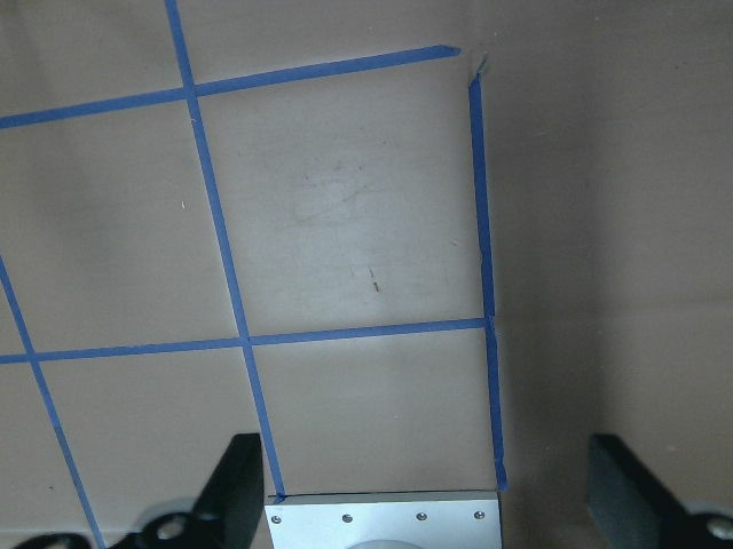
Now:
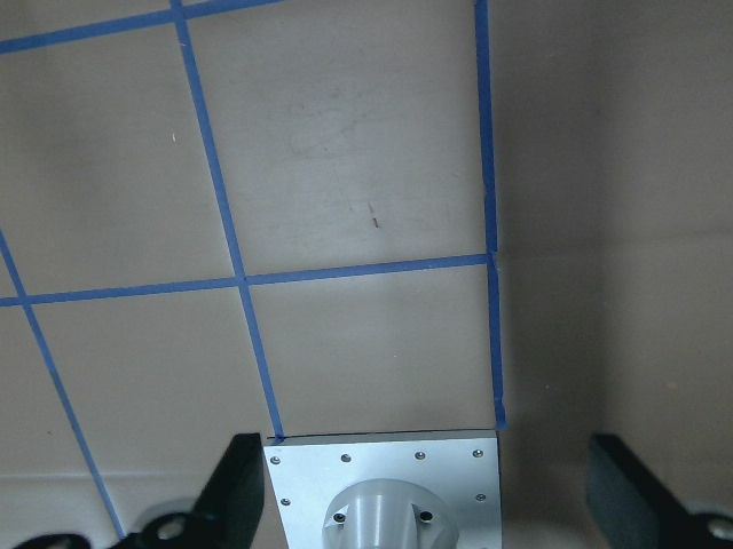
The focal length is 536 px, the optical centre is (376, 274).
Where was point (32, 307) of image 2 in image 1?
[40, 364]
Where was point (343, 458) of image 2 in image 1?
[344, 518]
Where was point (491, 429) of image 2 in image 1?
[493, 490]
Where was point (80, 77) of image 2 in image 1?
[95, 148]
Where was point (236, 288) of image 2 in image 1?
[240, 348]
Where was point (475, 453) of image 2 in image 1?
[477, 515]
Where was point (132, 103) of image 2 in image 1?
[144, 173]
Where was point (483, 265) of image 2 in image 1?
[482, 329]
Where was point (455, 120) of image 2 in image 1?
[452, 191]
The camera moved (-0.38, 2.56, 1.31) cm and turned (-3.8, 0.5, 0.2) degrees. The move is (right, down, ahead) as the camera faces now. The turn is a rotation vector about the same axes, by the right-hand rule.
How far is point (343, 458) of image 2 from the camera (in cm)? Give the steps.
In image 1: (344, 518)
Lens distortion: small
Without the rotation = (344, 518) rotated by (3.8, -0.5, -0.2) degrees = (341, 477)
Disparity in y = 477 - 458 = 19 px
Pixels from centre = 477 - 274 = 203 px
Depth = (focal length * move down - pixels from centre * move ahead) / disparity = (536 * 2.56 - 203 * 1.31) / 19 = (1372.16 - 265.93) / 19 = 1106.23 / 19 = 58.2 cm
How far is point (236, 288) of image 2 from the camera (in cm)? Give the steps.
In image 1: (240, 348)
Lens distortion: small
Without the rotation = (240, 348) rotated by (3.8, -0.5, -0.2) degrees = (236, 313)
Disparity in y = 313 - 288 = 25 px
Pixels from centre = 313 - 274 = 39 px
Depth = (focal length * move down - pixels from centre * move ahead) / disparity = (536 * 2.56 - 39 * 1.31) / 25 = (1372.16 - 51.09) / 25 = 1321.07 / 25 = 52.8 cm
